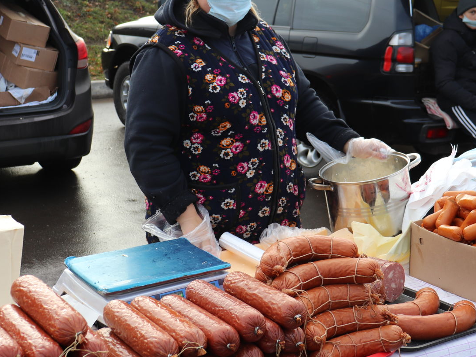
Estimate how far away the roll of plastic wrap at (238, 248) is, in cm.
236.1
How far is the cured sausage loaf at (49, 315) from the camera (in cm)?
149.6
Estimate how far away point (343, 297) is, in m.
1.842
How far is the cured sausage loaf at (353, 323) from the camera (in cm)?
182.9
